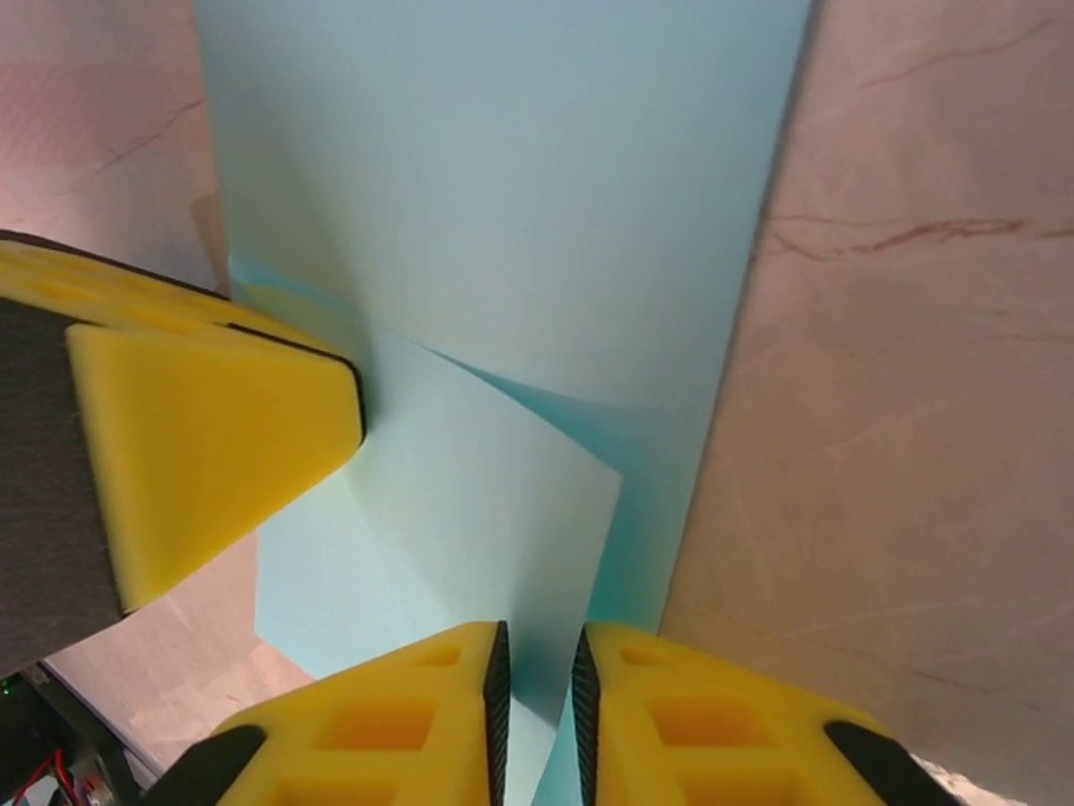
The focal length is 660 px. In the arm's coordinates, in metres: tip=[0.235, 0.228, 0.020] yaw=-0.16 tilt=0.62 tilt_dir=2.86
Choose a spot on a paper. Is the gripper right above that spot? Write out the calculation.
Paper: at (467, 512)
Spot straight below the gripper: (555, 638)
Error right in the picture: about -0.018 m
Error up in the picture: about 0.013 m
Picture right, in the arm's axes = (cos(yaw), sin(yaw)) = (cos(-0.16), sin(-0.16)) = (0.987, -0.159)
Picture up, in the arm's axes = (-sin(yaw), cos(yaw)) = (0.159, 0.987)
Move = error right * picture right + error up * picture up = -0.018 * (0.987, -0.159) + 0.013 * (0.159, 0.987) = (-0.016, 0.016) m
Target = tip + move = (0.235, 0.228) + (-0.016, 0.016) = (0.219, 0.244) m
Length of the move = sqrt((-0.016)^2 + 0.016^2) = 0.023 m
Lined up (within 0.02 m)? 0.023 >= 0.02, so no
